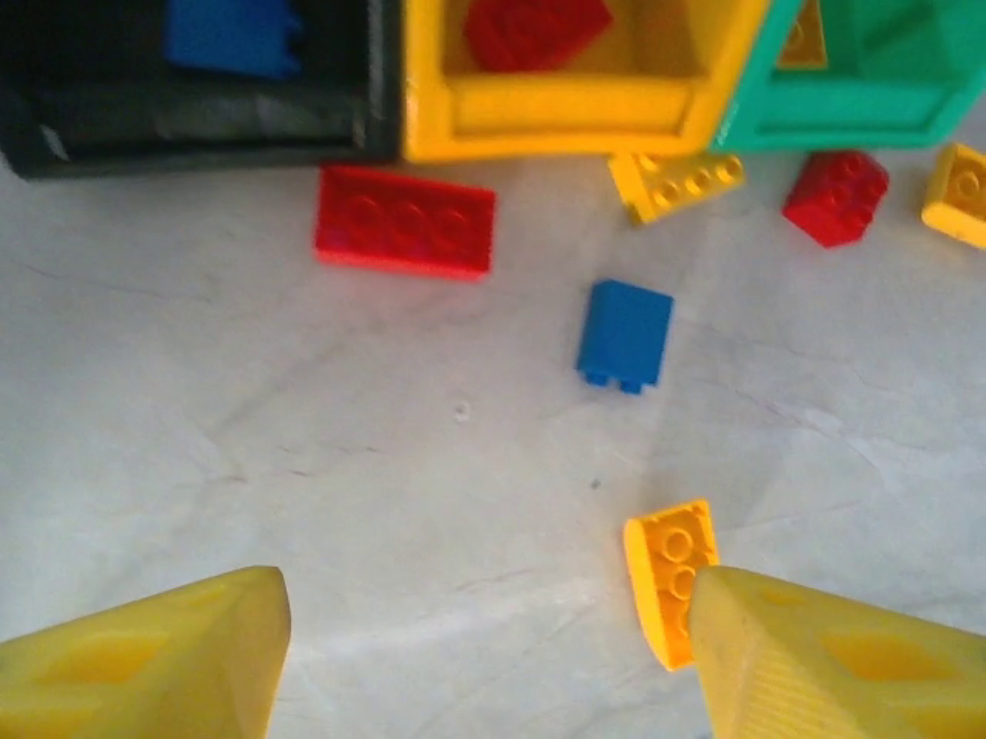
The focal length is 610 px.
> I'm trying to figure out if the yellow-orange lego near (952, 211) or the black container is closer to the camera. Which?
the black container
> What's the camera depth reading for the red lego near (392, 222)? Roughly is fine.
9 inches
